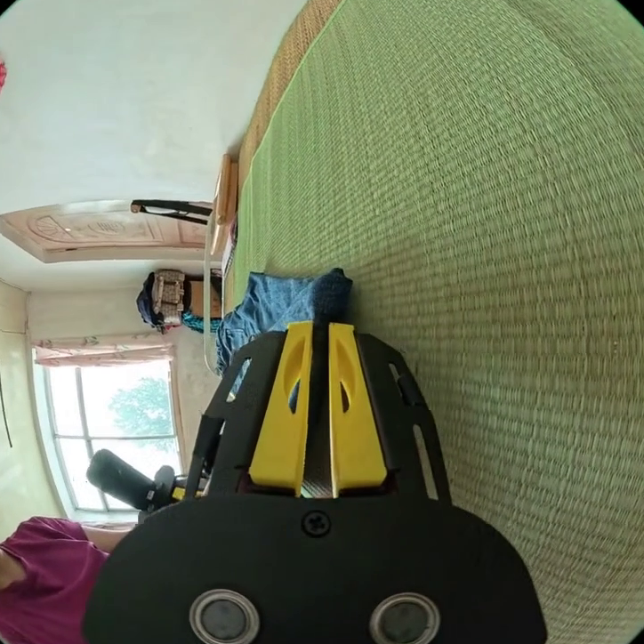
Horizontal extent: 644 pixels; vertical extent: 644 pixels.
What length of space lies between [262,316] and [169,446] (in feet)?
13.061

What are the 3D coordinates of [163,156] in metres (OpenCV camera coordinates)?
(-0.737, -0.778, 0.887)

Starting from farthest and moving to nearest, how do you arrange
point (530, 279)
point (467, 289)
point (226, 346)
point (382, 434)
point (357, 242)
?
point (226, 346)
point (357, 242)
point (467, 289)
point (530, 279)
point (382, 434)

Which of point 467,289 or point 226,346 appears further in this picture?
point 226,346

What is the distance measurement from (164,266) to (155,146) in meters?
1.808

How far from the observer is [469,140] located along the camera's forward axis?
4.54 inches

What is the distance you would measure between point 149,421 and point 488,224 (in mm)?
4237

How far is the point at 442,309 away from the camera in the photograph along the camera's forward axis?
0.478 ft

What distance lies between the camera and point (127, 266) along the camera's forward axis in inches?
85.24

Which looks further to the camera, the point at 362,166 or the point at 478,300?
the point at 362,166

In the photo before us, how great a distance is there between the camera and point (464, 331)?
13.1cm

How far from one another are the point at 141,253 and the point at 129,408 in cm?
238.1

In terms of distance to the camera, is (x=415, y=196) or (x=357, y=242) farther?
(x=357, y=242)

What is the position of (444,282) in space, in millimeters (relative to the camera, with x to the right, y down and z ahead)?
(75, -25, 143)

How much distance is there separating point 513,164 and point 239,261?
0.860 m

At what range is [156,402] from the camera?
3.086 m

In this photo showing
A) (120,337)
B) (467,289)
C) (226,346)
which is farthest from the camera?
(120,337)

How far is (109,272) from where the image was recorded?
220.6 centimetres

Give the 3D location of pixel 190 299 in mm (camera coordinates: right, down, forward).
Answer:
(-1482, -265, 2605)

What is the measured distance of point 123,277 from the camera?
95.58 inches

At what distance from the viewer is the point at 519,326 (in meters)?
0.101

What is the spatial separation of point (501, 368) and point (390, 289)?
4.00 inches

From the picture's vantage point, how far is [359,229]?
8.88 inches
